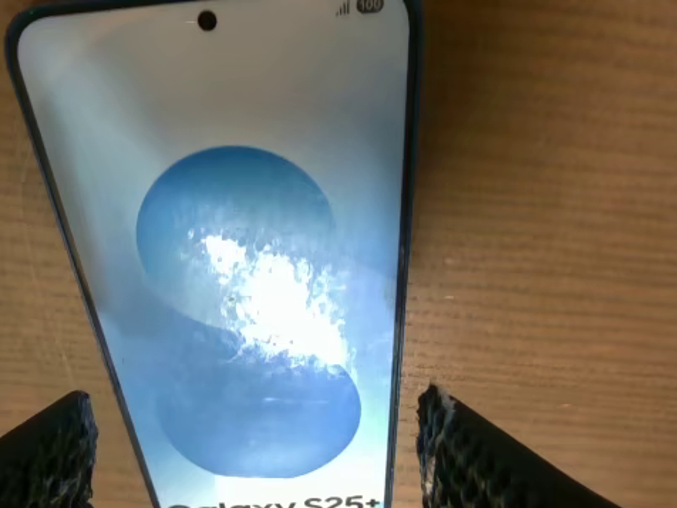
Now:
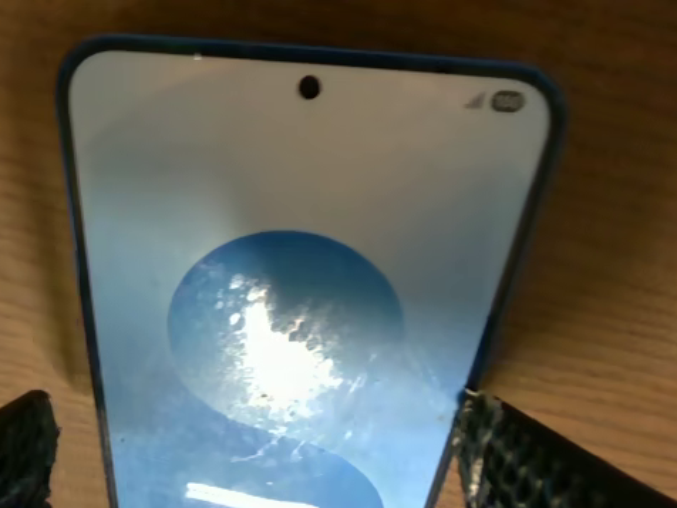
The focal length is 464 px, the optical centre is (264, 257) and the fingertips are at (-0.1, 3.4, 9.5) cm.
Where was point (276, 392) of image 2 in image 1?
[240, 294]
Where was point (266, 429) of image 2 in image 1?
[239, 329]
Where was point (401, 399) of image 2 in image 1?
[347, 283]
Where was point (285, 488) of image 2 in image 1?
[268, 383]
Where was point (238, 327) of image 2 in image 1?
[196, 240]
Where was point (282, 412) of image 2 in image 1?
[250, 311]
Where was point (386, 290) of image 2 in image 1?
[309, 185]
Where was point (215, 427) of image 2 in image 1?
[197, 336]
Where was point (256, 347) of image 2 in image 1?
[215, 256]
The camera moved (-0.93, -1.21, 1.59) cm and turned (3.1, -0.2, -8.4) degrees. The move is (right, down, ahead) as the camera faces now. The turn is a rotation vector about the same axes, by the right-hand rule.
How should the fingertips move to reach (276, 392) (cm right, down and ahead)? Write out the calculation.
In image 1: (240, 294)
Lens distortion: small
Without the rotation = (240, 294) rotated by (-3.1, 0.2, 8.4) degrees = (234, 315)
Disparity in y = 315 - 392 = -77 px
Pixels from centre = 315 - 257 = 58 px
Depth = (focal length × move down - pixels from centre × move ahead) / disparity = (464 × (-1.21) - 58 × 1.59) / (-77) = (-561.44 - 92.22) / (-77) = -653.66 / (-77) = 8.5 cm
Right of the camera = (x - centre x) × depth / focal length = (276 - 264) × 8.5 / 464 = 0.2 cm
Down from the camera = (y - centre y) × depth / focal length = (392 - 257) × 8.5 / 464 = 2.5 cm
Offset = (right, down, depth) - fingertips = (0.2, 2.5, 8.5) - (-0.1, 3.4, 9.5) = (0.3, -0.9, -1.0) cm
Would the fingertips close on that exact spot? maybe
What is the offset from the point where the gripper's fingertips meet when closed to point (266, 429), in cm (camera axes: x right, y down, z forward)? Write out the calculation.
In image 1: (239, 329)
Lens distortion: small
Without the rotation = (239, 329) rotated by (-3.1, 0.2, 8.4) degrees = (228, 350)
Disparity in y = 350 - 429 = -79 px
Pixels from centre = 350 - 257 = 93 px
Depth = (focal length × move down - pixels from centre × move ahead) / disparity = (464 × (-1.21) - 93 × 1.59) / (-79) = (-561.44 - 147.87) / (-79) = -709.31 / (-79) = 9.0 cm
Right of the camera = (x - centre x) × depth / focal length = (266 - 264) × 9.0 / 464 = 0.0 cm
Down from the camera = (y - centre y) × depth / focal length = (429 - 257) × 9.0 / 464 = 3.3 cm
Offset = (right, down, depth) - fingertips = (0.0, 3.3, 9.0) - (-0.1, 3.4, 9.5) = (0.1, -0.1, -0.5) cm
Would the fingertips close on that exact spot? yes
